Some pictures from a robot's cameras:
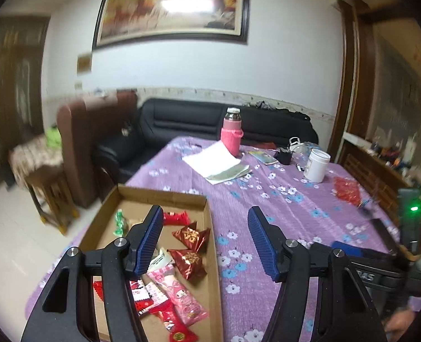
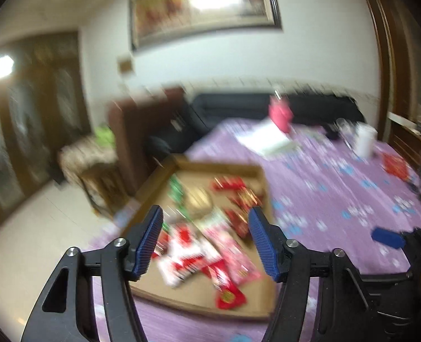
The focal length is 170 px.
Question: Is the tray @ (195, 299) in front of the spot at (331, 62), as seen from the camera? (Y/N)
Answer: Y.

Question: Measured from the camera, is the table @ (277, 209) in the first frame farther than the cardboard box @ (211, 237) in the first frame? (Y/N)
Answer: Y.

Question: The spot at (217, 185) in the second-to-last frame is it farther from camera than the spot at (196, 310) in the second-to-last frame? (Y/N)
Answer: Y.

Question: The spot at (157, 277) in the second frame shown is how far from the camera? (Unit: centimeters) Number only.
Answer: 18.6

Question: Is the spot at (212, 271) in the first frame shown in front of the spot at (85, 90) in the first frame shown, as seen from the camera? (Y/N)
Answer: Y.

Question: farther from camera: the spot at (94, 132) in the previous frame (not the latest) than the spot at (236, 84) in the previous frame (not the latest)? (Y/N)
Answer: N.

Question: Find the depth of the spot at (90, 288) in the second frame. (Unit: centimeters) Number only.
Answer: 5.1

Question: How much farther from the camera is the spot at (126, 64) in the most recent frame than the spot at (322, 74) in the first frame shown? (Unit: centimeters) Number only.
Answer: 48.2

